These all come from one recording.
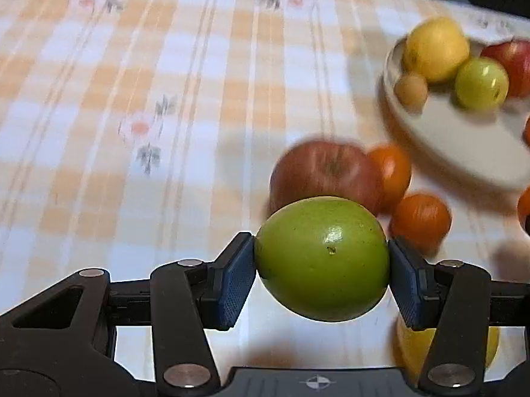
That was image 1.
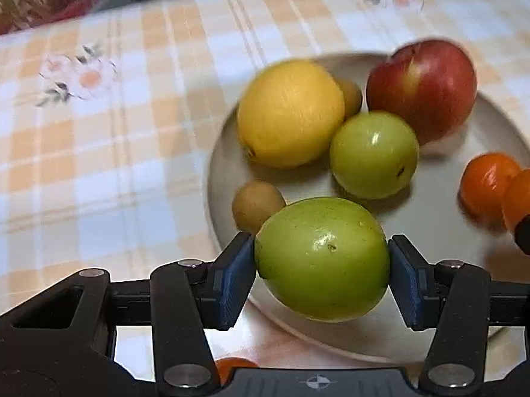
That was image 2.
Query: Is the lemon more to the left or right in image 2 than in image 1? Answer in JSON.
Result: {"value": "left"}
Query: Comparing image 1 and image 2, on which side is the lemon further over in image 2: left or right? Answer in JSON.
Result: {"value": "left"}
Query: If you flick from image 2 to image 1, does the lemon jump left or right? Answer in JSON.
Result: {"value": "right"}
